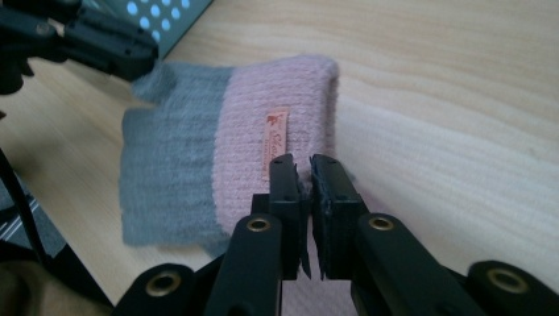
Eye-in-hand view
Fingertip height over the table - 7.5 cm
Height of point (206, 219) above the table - 2.4 cm
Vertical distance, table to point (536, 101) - 0.0 cm
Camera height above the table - 17.8 cm
